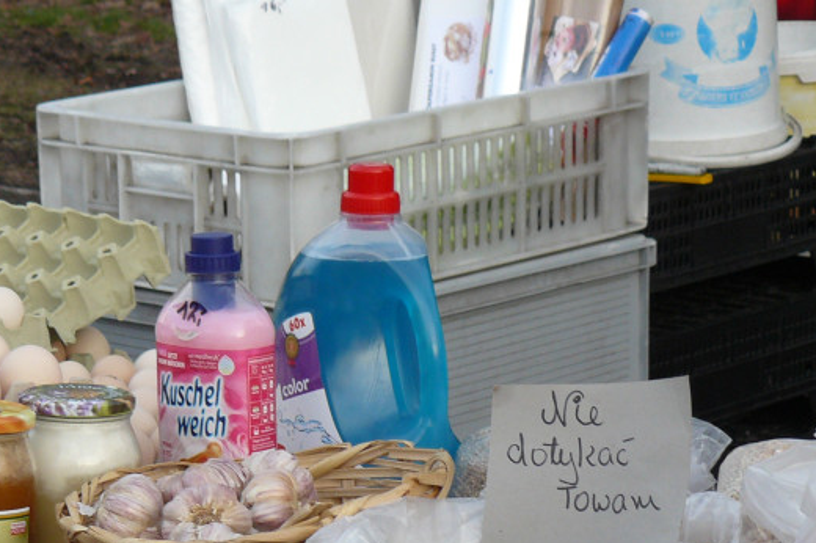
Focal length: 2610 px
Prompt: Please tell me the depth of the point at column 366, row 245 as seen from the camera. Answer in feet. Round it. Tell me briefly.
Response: Maybe 6 feet.

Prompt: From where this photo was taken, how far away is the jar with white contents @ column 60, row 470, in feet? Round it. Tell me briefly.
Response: 6 feet, roughly.

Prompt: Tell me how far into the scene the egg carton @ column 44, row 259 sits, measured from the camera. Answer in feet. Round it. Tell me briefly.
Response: 7 feet.

